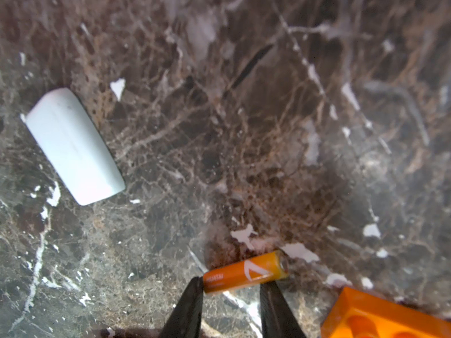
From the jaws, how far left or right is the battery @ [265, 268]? 1.6 cm to the right
